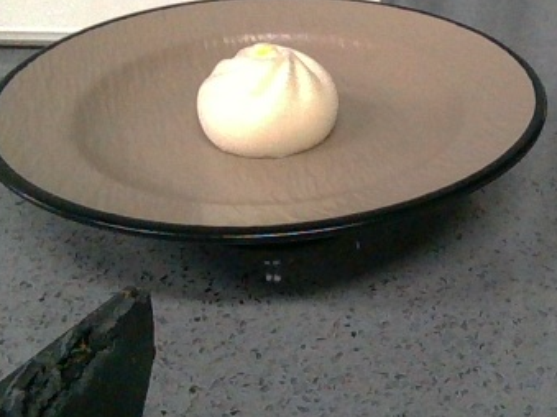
Relative to point 87,304, point 431,73 is further back by 7.0cm.
The image puts point 45,301 at a depth of 24.1cm.
In terms of distance to the camera, between point 372,184 and point 336,59 the larger belongs to point 336,59.
The estimated depth of point 447,268 from the camera is 24.3cm.
